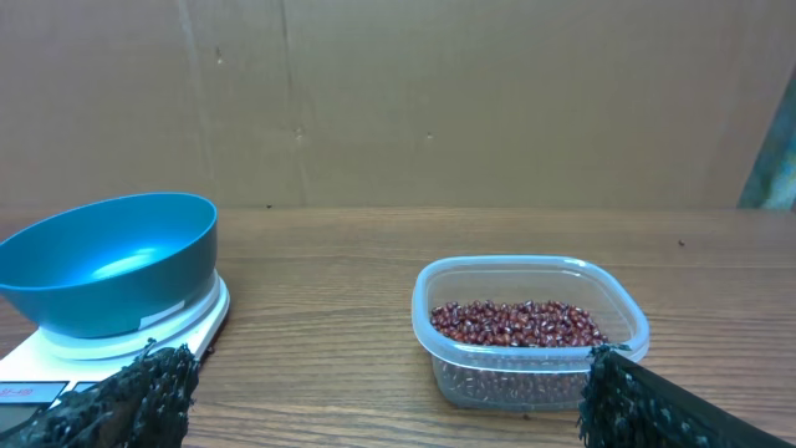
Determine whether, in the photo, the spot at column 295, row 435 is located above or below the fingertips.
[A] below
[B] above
A
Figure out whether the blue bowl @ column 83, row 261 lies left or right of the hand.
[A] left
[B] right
A
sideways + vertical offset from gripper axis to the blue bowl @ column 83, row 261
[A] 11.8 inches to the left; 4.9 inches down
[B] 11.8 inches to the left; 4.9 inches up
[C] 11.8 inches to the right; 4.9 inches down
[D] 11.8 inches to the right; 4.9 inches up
A
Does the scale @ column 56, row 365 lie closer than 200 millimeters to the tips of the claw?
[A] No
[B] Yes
A
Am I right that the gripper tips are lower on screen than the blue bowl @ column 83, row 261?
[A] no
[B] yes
B
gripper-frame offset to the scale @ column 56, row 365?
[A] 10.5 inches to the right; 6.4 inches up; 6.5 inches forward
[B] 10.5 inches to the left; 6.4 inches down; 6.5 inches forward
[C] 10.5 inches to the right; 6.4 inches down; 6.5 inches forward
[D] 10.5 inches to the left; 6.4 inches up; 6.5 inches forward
B
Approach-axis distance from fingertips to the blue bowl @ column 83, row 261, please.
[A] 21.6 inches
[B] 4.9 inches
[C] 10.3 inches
C
